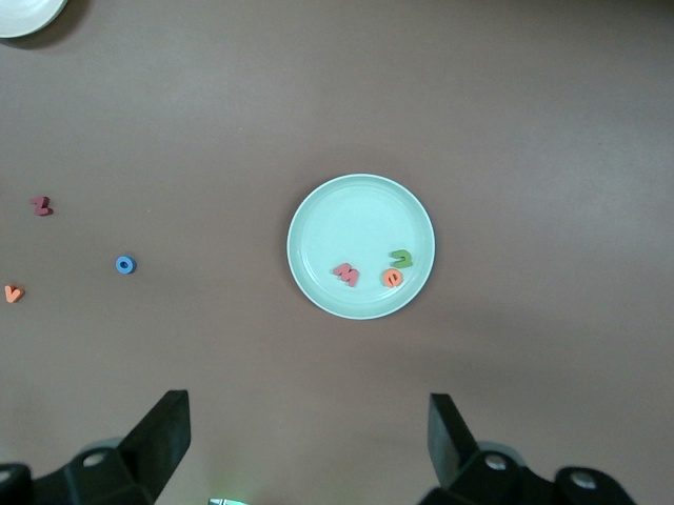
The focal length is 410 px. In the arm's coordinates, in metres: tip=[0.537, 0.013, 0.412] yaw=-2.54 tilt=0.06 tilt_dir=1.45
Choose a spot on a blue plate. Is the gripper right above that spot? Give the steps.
Blue plate: at (359, 218)
Going straight down, the gripper lands at: (340, 249)
Gap right in the picture: about 0.026 m
Gap up in the picture: about 0.044 m
Picture right, in the arm's axes = (cos(yaw), sin(yaw)) = (cos(-2.54), sin(-2.54)) = (-0.824, -0.566)
Picture up, in the arm's axes = (-sin(yaw), cos(yaw)) = (0.566, -0.824)
Move = gap right * picture right + gap up * picture up = 0.026 * (-0.824, -0.566) + 0.044 * (0.566, -0.824) = (0.003, -0.051) m
New position = tip + move = (0.537, 0.013) + (0.003, -0.051) = (0.540, -0.038) m
Distance to move = sqrt(0.003^2 + (-0.051)^2) = 0.051 m
Lined up (within 0.02 m)? 0.051 >= 0.02, so no
